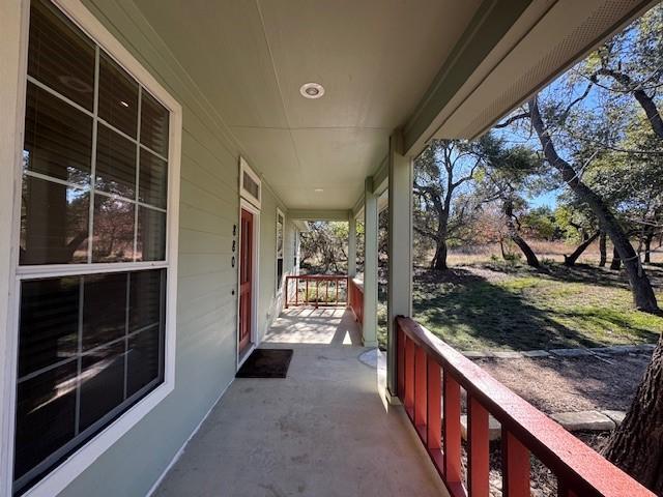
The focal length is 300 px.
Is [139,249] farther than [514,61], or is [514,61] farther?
[139,249]

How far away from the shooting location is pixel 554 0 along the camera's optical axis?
1.04 metres

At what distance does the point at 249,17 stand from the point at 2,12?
3.06 feet

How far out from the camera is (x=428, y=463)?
6.59ft

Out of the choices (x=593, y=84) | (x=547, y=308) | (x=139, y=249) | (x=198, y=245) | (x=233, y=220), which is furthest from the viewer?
(x=547, y=308)

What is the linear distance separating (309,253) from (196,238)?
15772mm

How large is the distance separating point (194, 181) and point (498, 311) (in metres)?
8.91

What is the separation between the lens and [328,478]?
187 cm

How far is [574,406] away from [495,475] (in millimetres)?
1712

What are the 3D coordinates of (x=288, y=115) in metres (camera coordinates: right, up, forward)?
(-0.37, 1.14, 2.56)

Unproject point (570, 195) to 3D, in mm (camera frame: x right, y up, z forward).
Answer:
(5419, 1211, 6816)

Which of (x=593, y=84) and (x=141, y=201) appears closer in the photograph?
(x=141, y=201)

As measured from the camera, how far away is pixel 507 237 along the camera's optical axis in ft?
31.9

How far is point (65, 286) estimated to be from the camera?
1150 millimetres

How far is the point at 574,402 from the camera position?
319 centimetres

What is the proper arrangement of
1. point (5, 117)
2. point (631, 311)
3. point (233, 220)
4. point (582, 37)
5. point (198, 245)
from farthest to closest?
point (631, 311)
point (233, 220)
point (198, 245)
point (582, 37)
point (5, 117)

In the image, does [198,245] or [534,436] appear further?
[198,245]

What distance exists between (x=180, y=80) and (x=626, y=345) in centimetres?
792

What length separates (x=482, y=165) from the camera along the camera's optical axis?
29.8 ft

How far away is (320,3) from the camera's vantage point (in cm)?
138

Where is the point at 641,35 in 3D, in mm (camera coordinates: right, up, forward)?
(3480, 2388, 3369)

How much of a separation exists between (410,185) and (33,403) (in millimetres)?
2861

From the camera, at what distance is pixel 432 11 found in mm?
1405
